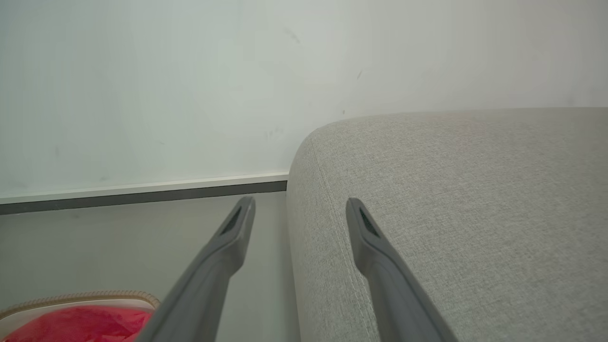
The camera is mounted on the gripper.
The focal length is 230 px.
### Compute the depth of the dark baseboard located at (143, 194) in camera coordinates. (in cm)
about 67.9 cm

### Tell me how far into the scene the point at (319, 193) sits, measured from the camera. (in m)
about 0.272 m

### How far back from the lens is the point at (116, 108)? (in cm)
about 52.2 cm

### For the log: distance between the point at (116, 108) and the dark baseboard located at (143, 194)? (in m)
about 0.262 m

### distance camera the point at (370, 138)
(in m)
about 0.304 m

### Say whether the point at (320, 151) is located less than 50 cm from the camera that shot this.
yep

